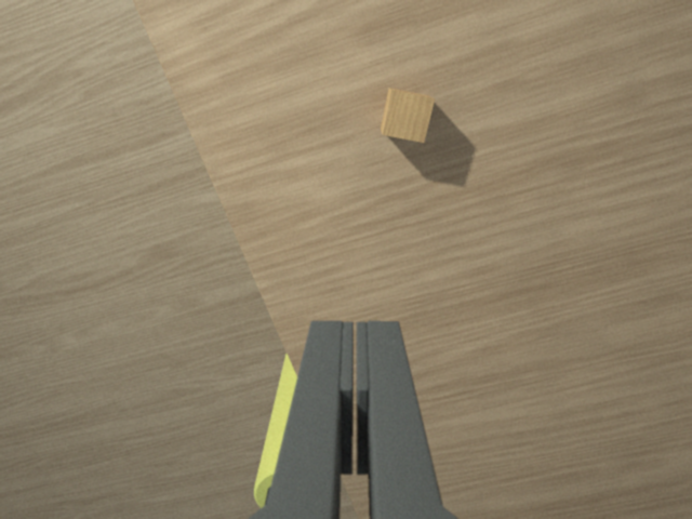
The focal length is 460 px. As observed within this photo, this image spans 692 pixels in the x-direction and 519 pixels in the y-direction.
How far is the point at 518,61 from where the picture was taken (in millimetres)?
361

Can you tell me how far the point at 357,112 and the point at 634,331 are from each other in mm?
349

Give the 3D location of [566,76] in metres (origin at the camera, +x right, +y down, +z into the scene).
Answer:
(0.176, -0.146, 0.364)

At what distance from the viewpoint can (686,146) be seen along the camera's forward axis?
0.38m

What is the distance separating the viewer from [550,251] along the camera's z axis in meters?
0.42

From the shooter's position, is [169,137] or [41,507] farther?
[41,507]

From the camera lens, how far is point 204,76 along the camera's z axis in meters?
0.37

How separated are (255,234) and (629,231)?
34.3 centimetres

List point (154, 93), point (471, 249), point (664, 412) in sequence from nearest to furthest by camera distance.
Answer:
point (471, 249) < point (664, 412) < point (154, 93)

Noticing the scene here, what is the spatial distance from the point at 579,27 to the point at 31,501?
2120 mm

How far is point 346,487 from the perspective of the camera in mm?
554

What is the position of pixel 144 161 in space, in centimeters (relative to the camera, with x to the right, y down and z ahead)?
(-50.4, -24.5, 114.1)

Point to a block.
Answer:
(407,115)

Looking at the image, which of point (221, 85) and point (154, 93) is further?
point (154, 93)

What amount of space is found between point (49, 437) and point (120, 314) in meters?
0.58

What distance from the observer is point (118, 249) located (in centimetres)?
123.9

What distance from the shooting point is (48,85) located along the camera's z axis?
42.26 inches

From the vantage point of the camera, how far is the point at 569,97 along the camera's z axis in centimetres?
37.1
